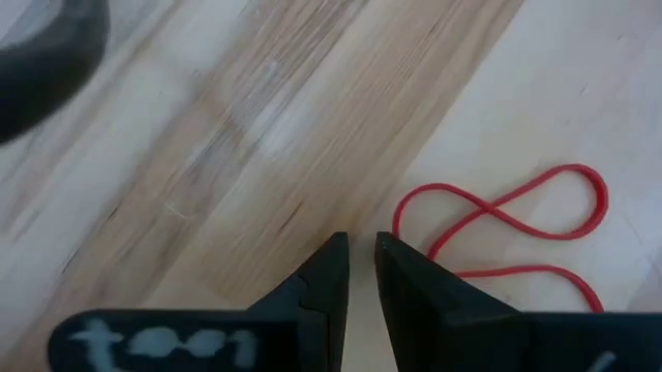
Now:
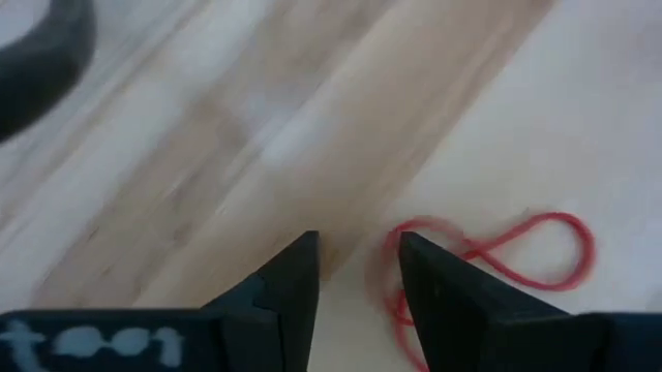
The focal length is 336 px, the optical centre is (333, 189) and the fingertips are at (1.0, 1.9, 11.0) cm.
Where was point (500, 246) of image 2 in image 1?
[514, 201]
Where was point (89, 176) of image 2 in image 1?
[102, 158]
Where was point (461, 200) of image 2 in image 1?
[472, 161]
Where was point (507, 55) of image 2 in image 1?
[507, 18]
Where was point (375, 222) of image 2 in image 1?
[387, 193]
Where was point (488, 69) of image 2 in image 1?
[492, 32]
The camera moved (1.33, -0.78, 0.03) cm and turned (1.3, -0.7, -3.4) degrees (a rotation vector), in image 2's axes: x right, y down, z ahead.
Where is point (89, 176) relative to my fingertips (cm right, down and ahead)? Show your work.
In image 1: (102, 158)
Lens distortion: small
Corrected for the turn = (102, 158) rotated by (-1.3, 0.7, 3.4) degrees = (110, 153)
Parallax in y = 153 - 176 = -23 px
Pixels from centre = 153 - 189 = -36 px
Depth = (focal length * move down - pixels from centre * move ahead) / parallax = (336 * (-0.78) - (-36) * 0.03) / (-23) = (-262.08 - (-1.08)) / (-23) = -261 / (-23) = 11.3 cm
Right of the camera = (x - centre x) * depth / focal length = (89 - 333) * 11.3 / 336 = -8.2 cm
Down from the camera = (y - centre y) * depth / focal length = (176 - 189) * 11.3 / 336 = -0.4 cm
From the fingertips = (right, down, depth) - fingertips = (-8.2, -0.4, 11.3) - (1.0, 1.9, 11.0) = (-9.2, -2.3, 0.3) cm
Is that point where the fingertips would close? no
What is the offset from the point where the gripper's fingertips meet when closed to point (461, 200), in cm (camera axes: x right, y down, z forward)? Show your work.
In image 1: (472, 161)
Lens distortion: small
Corrected for the turn = (472, 161) rotated by (-1.3, 0.7, 3.4) degrees = (478, 177)
Parallax in y = 177 - 200 = -23 px
Pixels from centre = 177 - 189 = -12 px
Depth = (focal length * move down - pixels from centre * move ahead) / parallax = (336 * (-0.78) - (-12) * 0.03) / (-23) = (-262.08 - (-0.36)) / (-23) = -261.72 / (-23) = 11.4 cm
Right of the camera = (x - centre x) * depth / focal length = (461 - 333) * 11.4 / 336 = 4.3 cm
Down from the camera = (y - centre y) * depth / focal length = (200 - 189) * 11.4 / 336 = 0.4 cm
From the fingertips = (right, down, depth) - fingertips = (4.3, 0.4, 11.4) - (1.0, 1.9, 11.0) = (3.3, -1.5, 0.4) cm
Is that point where the fingertips would close? maybe
